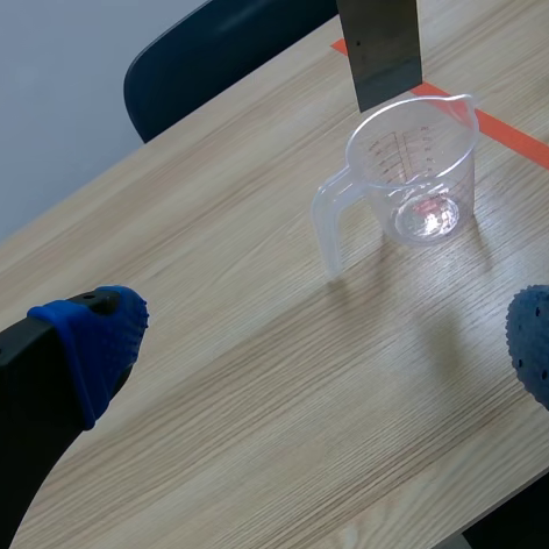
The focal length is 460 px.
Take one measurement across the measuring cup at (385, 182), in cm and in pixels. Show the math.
Physical size ≈ 11.7 cm
Opposite edges: (311, 209), (472, 152)
Size in the image = √((472 - 311)² + (209 - 152)²) = 171 px
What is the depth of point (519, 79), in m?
0.437
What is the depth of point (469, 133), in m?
0.315
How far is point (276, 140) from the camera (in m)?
0.532
